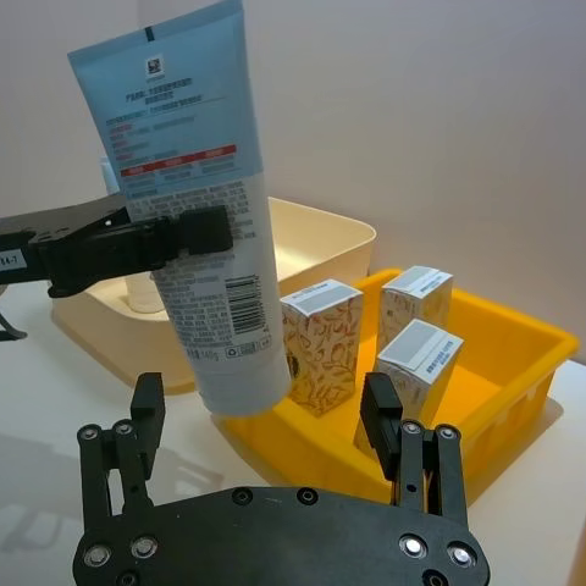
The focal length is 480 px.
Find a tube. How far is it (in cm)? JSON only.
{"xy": [164, 86], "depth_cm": 17.8}
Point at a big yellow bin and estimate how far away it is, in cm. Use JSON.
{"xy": [510, 357], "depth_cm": 41.0}
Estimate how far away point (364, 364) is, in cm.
45.8
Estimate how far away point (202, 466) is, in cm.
35.5
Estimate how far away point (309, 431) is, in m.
0.289
